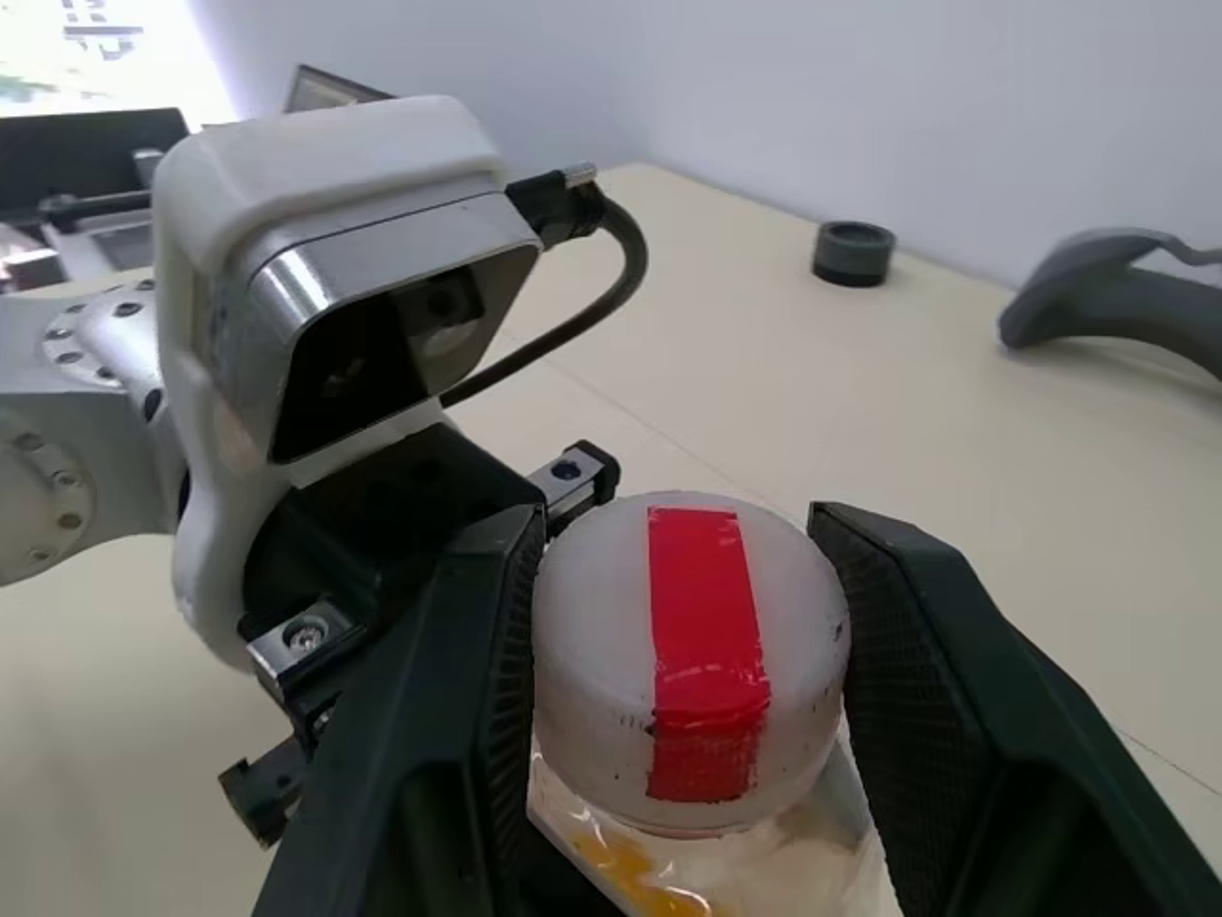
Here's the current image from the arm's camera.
So how far away from us is the white cap in this picture?
A) 21.7 centimeters B) 13.1 centimeters C) 4.7 centimeters D) 7.9 centimeters
D
Ignore everything else; how wide is the white cap?
A) 3.3 centimeters B) 0.7 centimeters C) 1.5 centimeters
A
